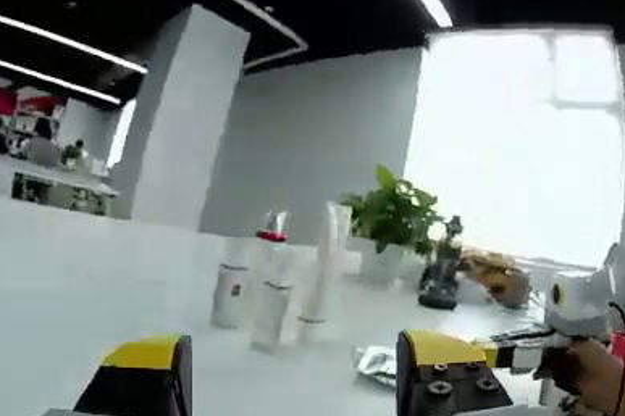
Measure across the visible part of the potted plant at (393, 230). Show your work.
True span ≈ 26.1 cm
Endpoints: (362, 195), (415, 254)
Span in the image = √((415 - 362)² + (254 - 195)²) = 79 px
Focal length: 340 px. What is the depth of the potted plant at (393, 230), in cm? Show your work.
Distance = focal length · true span / span in the image = 340 · 26.1 / 79 = 112.3 cm
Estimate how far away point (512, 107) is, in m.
2.069
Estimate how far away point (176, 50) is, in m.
2.779
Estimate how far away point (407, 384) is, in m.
0.077
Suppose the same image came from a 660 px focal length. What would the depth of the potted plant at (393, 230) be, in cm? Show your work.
Distance = focal length · true span / span in the image = 660 · 26.1 / 79 = 218.1 cm
